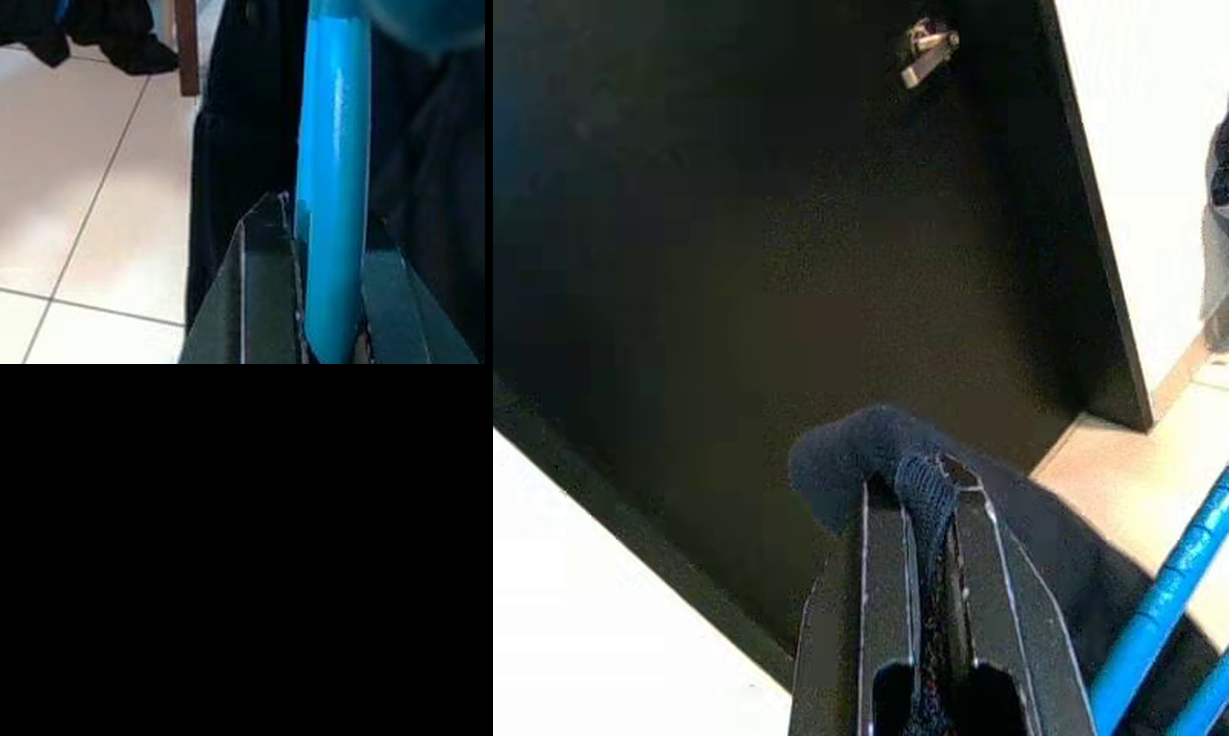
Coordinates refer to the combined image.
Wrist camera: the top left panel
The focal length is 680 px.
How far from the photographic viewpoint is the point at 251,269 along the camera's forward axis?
8.0cm

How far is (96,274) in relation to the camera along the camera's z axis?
3.308ft

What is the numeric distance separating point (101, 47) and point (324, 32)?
4.246ft

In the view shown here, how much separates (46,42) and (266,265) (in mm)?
1344

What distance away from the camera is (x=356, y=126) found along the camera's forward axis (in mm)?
74

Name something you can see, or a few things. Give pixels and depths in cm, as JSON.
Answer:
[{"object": "blue bar", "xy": [333, 148], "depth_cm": 7.3}]

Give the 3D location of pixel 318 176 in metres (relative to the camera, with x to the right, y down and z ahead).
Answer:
(0.008, -0.001, 0.073)

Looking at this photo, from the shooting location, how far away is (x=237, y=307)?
0.255 feet

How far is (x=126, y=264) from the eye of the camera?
1.02m

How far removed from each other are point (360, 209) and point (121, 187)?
41.09 inches

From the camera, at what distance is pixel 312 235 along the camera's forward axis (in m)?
0.07

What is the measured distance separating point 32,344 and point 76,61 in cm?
56.7

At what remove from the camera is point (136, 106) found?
119.8cm

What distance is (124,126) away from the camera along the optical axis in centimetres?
117.5

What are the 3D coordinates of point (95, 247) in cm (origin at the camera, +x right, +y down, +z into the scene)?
(-22.4, 9.7, 103.5)
